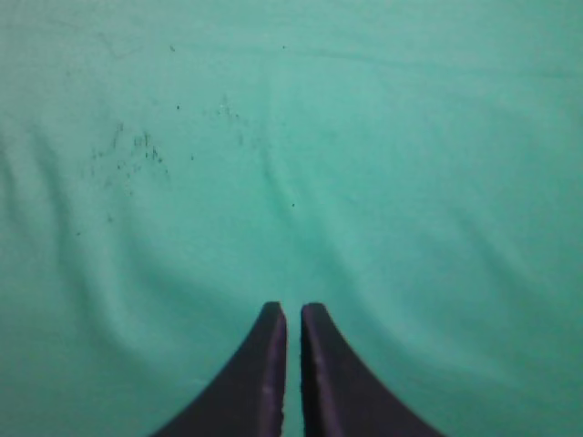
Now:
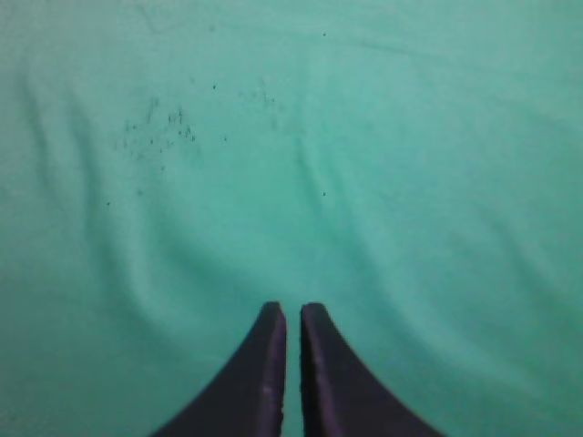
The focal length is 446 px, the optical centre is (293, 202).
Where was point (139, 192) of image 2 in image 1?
[109, 219]
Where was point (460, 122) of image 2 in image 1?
[422, 123]
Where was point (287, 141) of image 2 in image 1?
[253, 155]
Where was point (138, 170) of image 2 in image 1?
[107, 197]
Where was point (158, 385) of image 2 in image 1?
[139, 412]
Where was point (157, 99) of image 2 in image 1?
[121, 125]
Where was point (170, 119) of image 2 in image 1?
[136, 143]
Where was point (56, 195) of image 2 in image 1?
[25, 229]
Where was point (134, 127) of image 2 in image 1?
[100, 154]
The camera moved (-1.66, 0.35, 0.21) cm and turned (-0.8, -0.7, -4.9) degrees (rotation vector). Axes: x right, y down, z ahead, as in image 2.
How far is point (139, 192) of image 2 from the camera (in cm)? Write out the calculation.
In image 1: (109, 219)
Lens distortion: small
Corrected for the turn = (109, 219) rotated by (0.8, 0.7, 4.9) degrees = (115, 197)
Disparity in x = 115 - 139 = -24 px
Pixels from centre = 115 - 293 = -178 px
Depth = (focal length · move right - pixels from centre · move ahead) / disparity = (446 · (-1.66) - (-178) · 0.21) / (-24) = (-740.36 - (-37.38)) / (-24) = -702.98 / (-24) = 29.3 cm
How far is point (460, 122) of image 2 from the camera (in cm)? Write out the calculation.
In image 1: (422, 123)
Lens distortion: small
Corrected for the turn = (422, 123) rotated by (0.8, 0.7, 4.9) degrees = (435, 128)
Disparity in x = 435 - 460 = -25 px
Pixels from centre = 435 - 293 = 142 px
Depth = (focal length · move right - pixels from centre · move ahead) / disparity = (446 · (-1.66) - 142 · 0.21) / (-25) = (-740.36 - 29.82) / (-25) = -770.18 / (-25) = 30.8 cm
